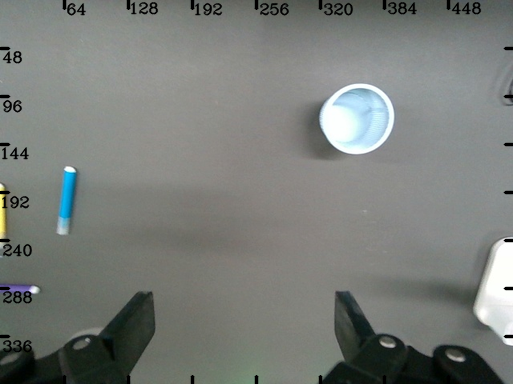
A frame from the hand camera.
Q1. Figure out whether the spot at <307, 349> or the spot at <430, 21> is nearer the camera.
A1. spot at <430, 21>

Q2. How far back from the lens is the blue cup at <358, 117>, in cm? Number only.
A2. 48.6

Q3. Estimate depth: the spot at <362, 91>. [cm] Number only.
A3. 43.3

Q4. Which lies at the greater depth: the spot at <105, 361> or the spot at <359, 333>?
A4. spot at <359, 333>

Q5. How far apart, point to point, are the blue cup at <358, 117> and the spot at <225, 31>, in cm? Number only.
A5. 24.8

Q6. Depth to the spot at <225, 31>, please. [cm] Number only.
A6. 48.2

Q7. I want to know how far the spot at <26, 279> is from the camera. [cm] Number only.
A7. 62.4

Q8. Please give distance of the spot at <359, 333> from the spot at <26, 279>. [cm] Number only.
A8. 73.2

